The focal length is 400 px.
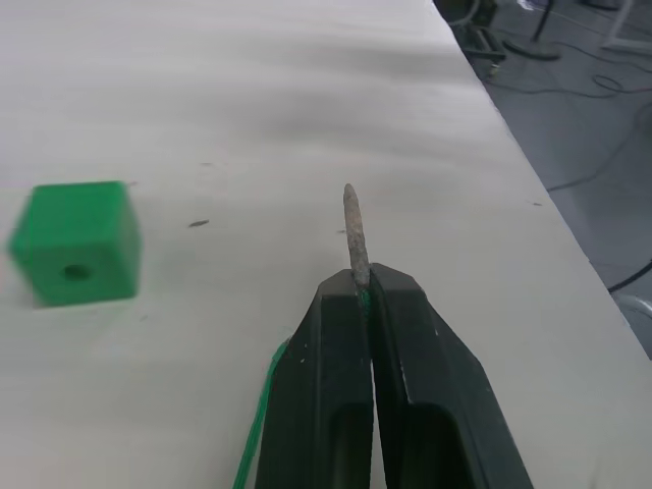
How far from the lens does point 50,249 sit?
11.3cm

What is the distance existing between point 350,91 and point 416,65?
0.256 feet

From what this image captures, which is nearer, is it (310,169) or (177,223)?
(177,223)

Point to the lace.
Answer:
(355, 228)

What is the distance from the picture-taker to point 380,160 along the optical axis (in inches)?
8.26

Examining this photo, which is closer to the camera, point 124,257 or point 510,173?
point 124,257

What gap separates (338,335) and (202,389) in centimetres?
6.4

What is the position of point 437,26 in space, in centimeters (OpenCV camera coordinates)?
(10.9, -21.2, 39.2)

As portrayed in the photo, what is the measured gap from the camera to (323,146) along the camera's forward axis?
214 mm

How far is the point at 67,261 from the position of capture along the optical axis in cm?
11.8

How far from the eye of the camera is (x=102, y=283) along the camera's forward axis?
127 millimetres

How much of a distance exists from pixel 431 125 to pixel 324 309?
0.650ft

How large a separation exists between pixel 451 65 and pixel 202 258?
0.877 feet

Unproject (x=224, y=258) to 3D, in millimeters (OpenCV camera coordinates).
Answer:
(-38, 6, 150)

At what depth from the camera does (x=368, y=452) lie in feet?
0.197

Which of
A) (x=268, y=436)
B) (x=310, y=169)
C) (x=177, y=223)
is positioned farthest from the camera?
(x=310, y=169)

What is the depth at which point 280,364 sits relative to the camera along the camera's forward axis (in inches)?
2.73

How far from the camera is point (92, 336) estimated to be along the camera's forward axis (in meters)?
0.123
